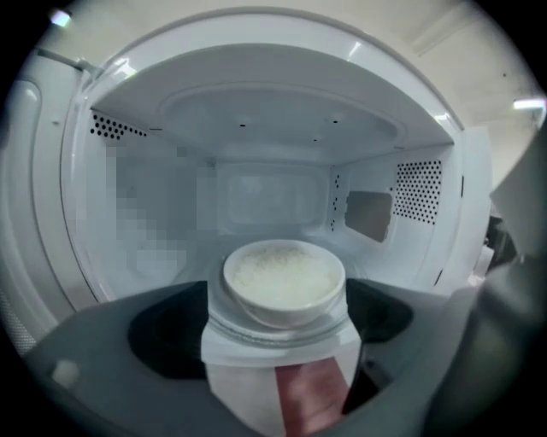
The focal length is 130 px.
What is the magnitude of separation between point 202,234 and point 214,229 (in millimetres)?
38

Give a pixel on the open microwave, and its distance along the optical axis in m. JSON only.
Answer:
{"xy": [360, 213], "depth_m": 0.192}

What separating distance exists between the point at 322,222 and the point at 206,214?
27.3 cm

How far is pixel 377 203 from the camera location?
155mm

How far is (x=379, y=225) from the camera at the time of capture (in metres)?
0.151

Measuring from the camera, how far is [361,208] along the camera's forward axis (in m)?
0.190

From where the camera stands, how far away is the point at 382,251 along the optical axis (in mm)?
142

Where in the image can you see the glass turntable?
[249, 326]

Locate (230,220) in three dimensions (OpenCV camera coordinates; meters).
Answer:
(-0.109, 0.005, 0.300)

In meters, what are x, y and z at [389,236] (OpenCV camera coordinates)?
(0.145, 0.023, 0.133)

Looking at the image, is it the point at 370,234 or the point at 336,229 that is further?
the point at 336,229

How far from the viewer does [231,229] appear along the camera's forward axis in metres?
0.303

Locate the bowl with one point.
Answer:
(283, 284)

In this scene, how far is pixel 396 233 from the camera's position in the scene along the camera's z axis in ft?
0.404

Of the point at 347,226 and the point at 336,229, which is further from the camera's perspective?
the point at 336,229

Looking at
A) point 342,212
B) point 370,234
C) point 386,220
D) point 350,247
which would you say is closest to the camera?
point 386,220

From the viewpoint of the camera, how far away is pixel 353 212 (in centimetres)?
21.0

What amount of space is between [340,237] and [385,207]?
11.8 centimetres

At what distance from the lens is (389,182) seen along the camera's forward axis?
0.133 metres

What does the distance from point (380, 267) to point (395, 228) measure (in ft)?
0.188
